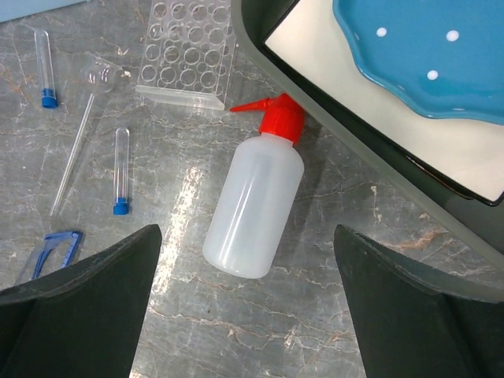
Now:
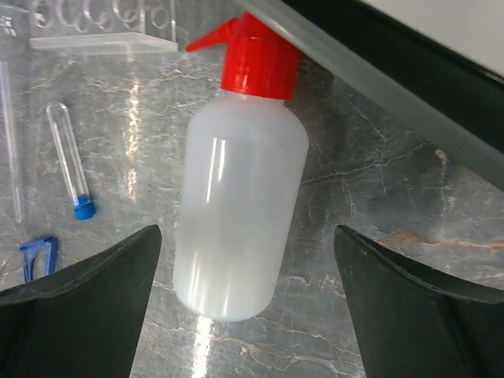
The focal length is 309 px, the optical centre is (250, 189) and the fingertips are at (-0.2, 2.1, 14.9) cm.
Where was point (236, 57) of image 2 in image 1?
[273, 116]
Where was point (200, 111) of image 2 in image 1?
[244, 142]
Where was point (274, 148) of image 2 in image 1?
[287, 166]
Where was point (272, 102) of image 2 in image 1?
[288, 142]
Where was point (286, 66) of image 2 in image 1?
[298, 125]
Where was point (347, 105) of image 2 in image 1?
[324, 155]
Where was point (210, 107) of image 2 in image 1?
[252, 140]
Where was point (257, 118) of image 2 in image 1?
[280, 149]
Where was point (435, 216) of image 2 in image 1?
[370, 226]
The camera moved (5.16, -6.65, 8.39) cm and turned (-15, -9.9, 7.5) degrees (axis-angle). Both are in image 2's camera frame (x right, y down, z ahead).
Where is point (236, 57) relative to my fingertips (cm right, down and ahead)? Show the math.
In image 1: (273, 116)
Lens distortion: small
Corrected for the turn = (273, 116) rotated by (15, 9.9, -7.5) degrees = (317, 13)
Disparity in x = 317 − 236 = 81 px
Pixels from centre = 317 − 250 = 67 px
Depth = (focal length × move right − pixels from centre × move ahead) ÷ disparity = (309 × 5.16 − 67 × 8.39) ÷ 81 = (1594.44 − 562.13) ÷ 81 = 1032.31 ÷ 81 = 12.7 cm
Right of the camera = (x − centre x) × depth ÷ focal length = (236 − 250) × 12.7 ÷ 309 = -0.6 cm
Down from the camera = (y − centre y) × depth ÷ focal length = (57 − 189) × 12.7 ÷ 309 = -5.4 cm
From the fingertips = (right, down, depth) − fingertips = (-0.6, -5.4, 12.7) − (-0.2, 2.1, 14.9) = (-0.4, -7.5, -2.2) cm
Would the fingertips close on that exact spot? no
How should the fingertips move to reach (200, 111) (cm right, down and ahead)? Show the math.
In image 1: (244, 142)
Lens distortion: small
Corrected for the turn = (244, 142) rotated by (15, 9.9, -7.5) degrees = (287, 50)
Disparity in x = 287 − 200 = 87 px
Pixels from centre = 287 − 250 = 37 px
Depth = (focal length × move right − pixels from centre × move ahead) ÷ disparity = (309 × 5.16 − 37 × 8.39) ÷ 87 = (1594.44 − 310.43) ÷ 87 = 1284.01 ÷ 87 = 14.8 cm
Right of the camera = (x − centre x) × depth ÷ focal length = (200 − 250) × 14.8 ÷ 309 = -2.4 cm
Down from the camera = (y − centre y) × depth ÷ focal length = (111 − 189) × 14.8 ÷ 309 = -3.7 cm
From the fingertips = (right, down, depth) − fingertips = (-2.4, -3.7, 14.8) − (-0.2, 2.1, 14.9) = (-2.2, -5.8, -0.1) cm
Would the fingertips close on that exact spot? no
